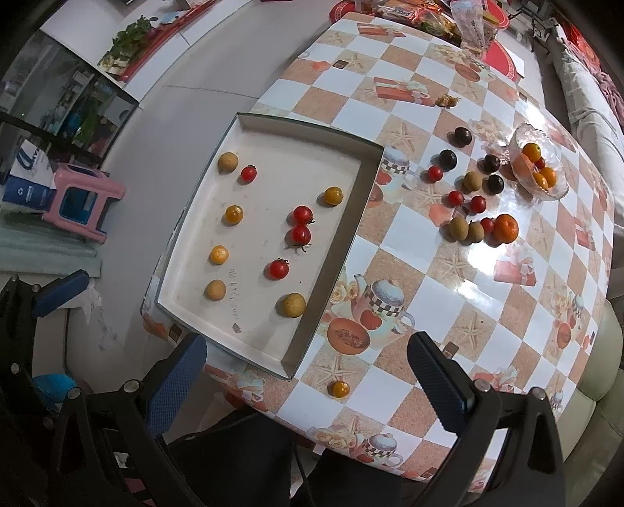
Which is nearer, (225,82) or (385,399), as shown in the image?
(385,399)

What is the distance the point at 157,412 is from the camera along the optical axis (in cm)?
6.3

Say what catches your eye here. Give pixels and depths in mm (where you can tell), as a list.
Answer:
- bench (484,281): 249 mm
- white tray (332,250): 279 mm
- glass bowl (556,193)

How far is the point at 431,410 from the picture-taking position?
24.7 cm

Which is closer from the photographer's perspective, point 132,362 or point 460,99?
point 460,99

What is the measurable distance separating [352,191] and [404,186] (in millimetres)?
68

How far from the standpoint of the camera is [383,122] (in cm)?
28.3

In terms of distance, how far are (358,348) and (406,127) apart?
0.305 metres

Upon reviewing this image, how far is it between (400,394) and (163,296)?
34.3 cm

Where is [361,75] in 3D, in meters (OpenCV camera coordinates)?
(0.090, -0.311, 0.292)

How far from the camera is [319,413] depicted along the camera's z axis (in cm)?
26.5

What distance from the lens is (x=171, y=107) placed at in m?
1.034

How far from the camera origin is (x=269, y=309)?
0.285 m

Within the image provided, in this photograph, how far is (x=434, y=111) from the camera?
271 mm

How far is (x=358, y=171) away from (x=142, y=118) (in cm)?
162.6

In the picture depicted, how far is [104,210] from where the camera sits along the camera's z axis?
103.4 centimetres

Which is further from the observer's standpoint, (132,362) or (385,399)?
(132,362)

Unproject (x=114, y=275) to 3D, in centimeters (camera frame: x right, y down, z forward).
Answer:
(-105.8, 5.0, 101.7)
